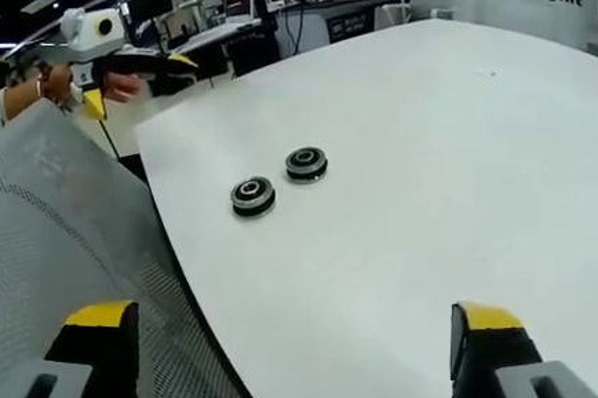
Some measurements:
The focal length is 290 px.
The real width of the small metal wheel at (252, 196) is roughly 42 mm.
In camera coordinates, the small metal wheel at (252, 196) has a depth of 274 mm.
